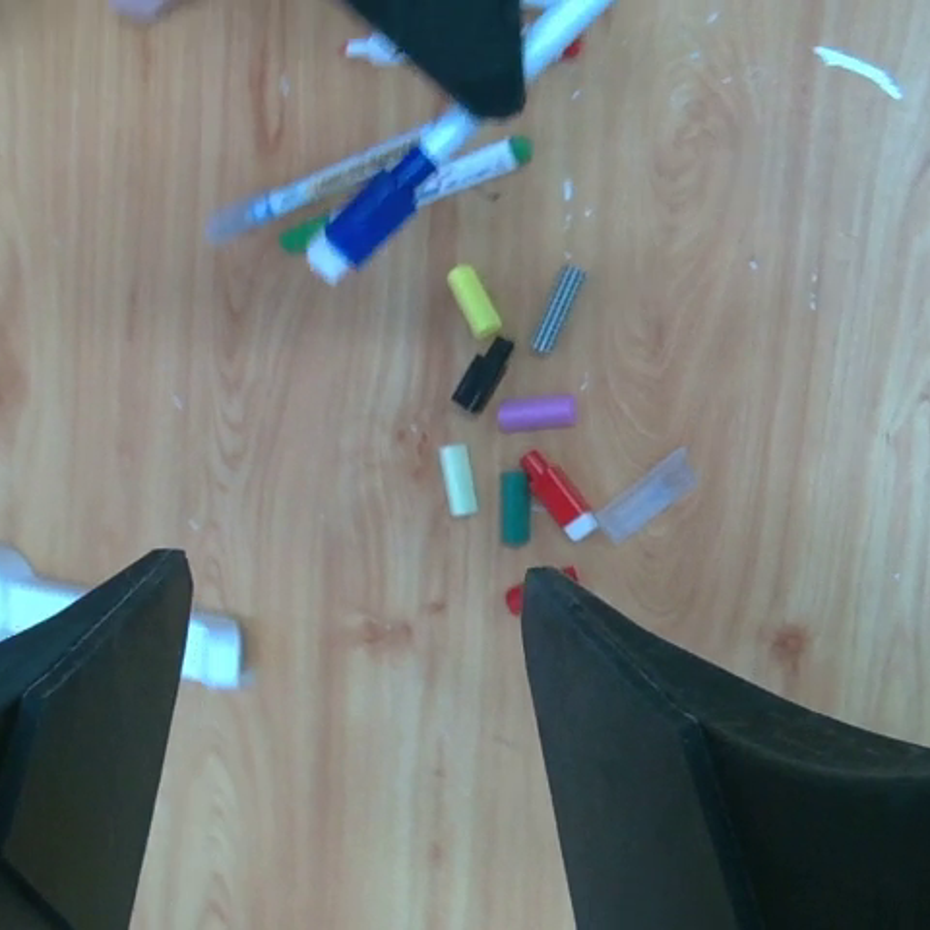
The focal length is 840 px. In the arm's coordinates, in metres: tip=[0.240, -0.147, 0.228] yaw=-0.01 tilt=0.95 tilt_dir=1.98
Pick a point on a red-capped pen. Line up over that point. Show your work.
Red-capped pen: at (555, 489)
Going straight down, the gripper lands at: (619, 510)
Error right in the image ≈ -0.024 m
Error up in the image ≈ 0.008 m
Image right, in the arm's axes = (cos(yaw), sin(yaw)) = (cos(-0.01), sin(-0.01)) = (1.000, -0.010)
Image up, in the arm's axes = (-sin(yaw), cos(yaw)) = (0.010, 1.000)
Move = error right * image right + error up * image up = -0.024 * (1.000, -0.010) + 0.008 * (0.010, 1.000) = (-0.024, 0.008) m
New position = tip + move = (0.240, -0.147) + (-0.024, 0.008) = (0.216, -0.139) m
Distance to move = sqrt((-0.024)^2 + 0.008^2) = 0.025 m
Already lined up (within 0.02 m)? 0.025 >= 0.02, so no
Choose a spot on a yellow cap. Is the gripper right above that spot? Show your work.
Yellow cap: at (481, 314)
Going straight down, the gripper lands at: (619, 510)
Error right in the image ≈ -0.058 m
Error up in the image ≈ 0.079 m
Image right, in the arm's axes = (cos(yaw), sin(yaw)) = (cos(-0.01), sin(-0.01)) = (1.000, -0.010)
Image up, in the arm's axes = (-sin(yaw), cos(yaw)) = (0.010, 1.000)
Move = error right * image right + error up * image up = -0.058 * (1.000, -0.010) + 0.079 * (0.010, 1.000) = (-0.057, 0.080) m
New position = tip + move = (0.240, -0.147) + (-0.057, 0.080) = (0.183, -0.067) m
Distance to move = sqrt((-0.057)^2 + 0.080^2) = 0.098 m
Lined up (within 0.02 m)? 0.098 >= 0.02, so no
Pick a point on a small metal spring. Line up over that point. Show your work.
Small metal spring: at (572, 276)
Going straight down, the gripper lands at: (619, 510)
Error right in the image ≈ -0.020 m
Error up in the image ≈ 0.094 m
Image right, in the arm's axes = (cos(yaw), sin(yaw)) = (cos(-0.01), sin(-0.01)) = (1.000, -0.010)
Image up, in the arm's axes = (-sin(yaw), cos(yaw)) = (0.010, 1.000)
Move = error right * image right + error up * image up = -0.020 * (1.000, -0.010) + 0.094 * (0.010, 1.000) = (-0.019, 0.094) m
New position = tip + move = (0.240, -0.147) + (-0.019, 0.094) = (0.221, -0.053) m
Distance to move = sqrt((-0.019)^2 + 0.094^2) = 0.096 m
Already lined up (within 0.02 m)? 0.096 >= 0.02, so no
